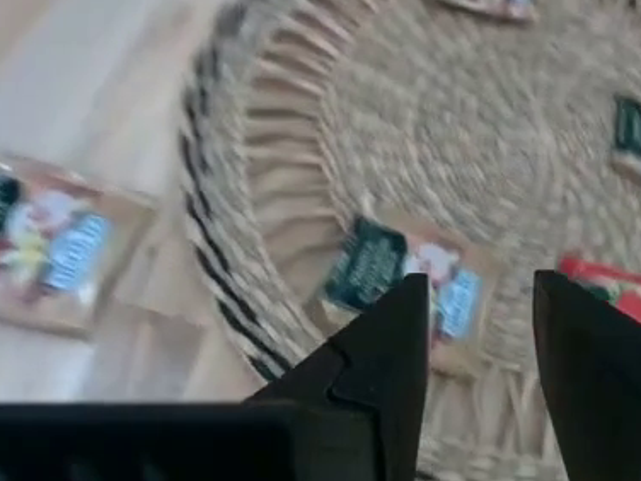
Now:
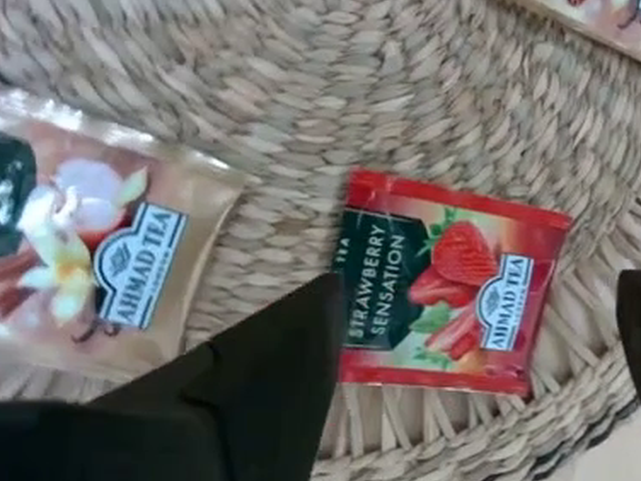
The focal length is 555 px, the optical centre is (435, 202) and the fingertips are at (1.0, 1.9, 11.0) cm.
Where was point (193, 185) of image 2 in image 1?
[481, 260]
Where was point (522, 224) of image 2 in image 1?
out of view
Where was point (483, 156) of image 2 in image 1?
[630, 256]
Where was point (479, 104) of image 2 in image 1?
[621, 226]
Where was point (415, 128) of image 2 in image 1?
[588, 238]
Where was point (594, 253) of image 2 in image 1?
out of view
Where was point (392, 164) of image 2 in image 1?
[581, 257]
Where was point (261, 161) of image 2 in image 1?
[511, 252]
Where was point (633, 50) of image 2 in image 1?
out of view
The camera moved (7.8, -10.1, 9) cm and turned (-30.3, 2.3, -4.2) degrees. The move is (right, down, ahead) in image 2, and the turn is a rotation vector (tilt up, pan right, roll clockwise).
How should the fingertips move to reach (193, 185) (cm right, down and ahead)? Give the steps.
In image 1: (481, 260)
Lens distortion: small
With the camera's turn undone = (481, 260) rotated by (30.3, -2.3, 4.2) degrees = (468, -46)
Parallax in x = 468 - 193 = 275 px
Pixels from centre = 468 - 435 = 33 px
Depth = (focal length * move right - pixels from centre * move ahead) / parallax = (555 * 7.8 - 33 * 9) / 275 = (4329 - 297) / 275 = 4032 / 275 = 14.7 cm
Right of the camera = (x - centre x) * depth / focal length = (193 - 435) * 14.7 / 555 = -6.4 cm
Down from the camera = (y - centre y) * depth / focal length = (185 - 202) * 14.7 / 555 = -0.5 cm
From the fingertips = (right, down, depth) - fingertips = (-6.4, -0.5, 14.7) - (1.0, 1.9, 11.0) = (-7.4, -2.4, 3.7) cm
If I closed now, would that point be between the fingertips? no
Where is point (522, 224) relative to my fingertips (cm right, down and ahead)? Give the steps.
In image 1: out of view, so can't triangulate
Depth: about 18.0 cm
Right of the camera = (x - centre x) * depth / focal length = (522 - 435) * 18.0 / 555 = 2.8 cm
Down from the camera = (y - centre y) * depth / focal length = (224 - 202) * 18.0 / 555 = 0.7 cm
From the fingertips = (right, down, depth) - fingertips = (2.8, 0.7, 18.0) - (1.0, 1.9, 11.0) = (1.8, -1.2, 7.0) cm
If I closed now, would that point be between the fingertips? no
